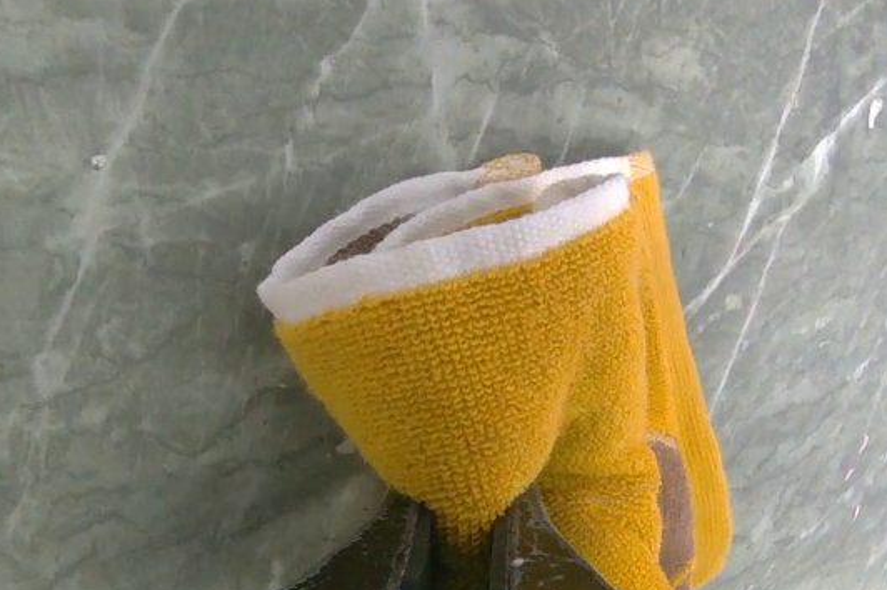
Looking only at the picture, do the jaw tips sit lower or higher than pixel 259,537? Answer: higher
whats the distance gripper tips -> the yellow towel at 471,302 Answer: 5.3 centimetres
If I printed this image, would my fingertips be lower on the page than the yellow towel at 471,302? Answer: yes
